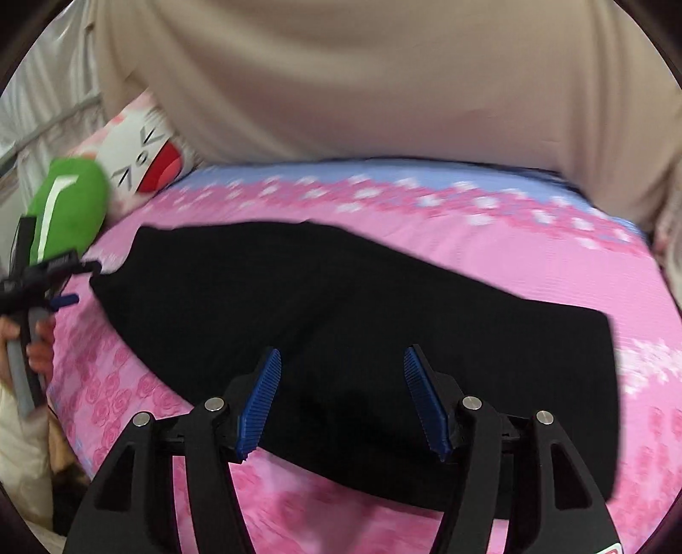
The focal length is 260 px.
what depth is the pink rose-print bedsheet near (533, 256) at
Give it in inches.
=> 10.3 in.
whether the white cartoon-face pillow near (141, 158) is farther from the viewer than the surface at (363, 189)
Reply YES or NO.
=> YES.
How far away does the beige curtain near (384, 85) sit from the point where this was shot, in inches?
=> 12.5 in.
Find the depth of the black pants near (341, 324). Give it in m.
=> 0.219 m.
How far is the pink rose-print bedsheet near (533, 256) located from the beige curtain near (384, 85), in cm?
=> 32.7 cm.
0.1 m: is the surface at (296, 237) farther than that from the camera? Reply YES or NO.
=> YES.
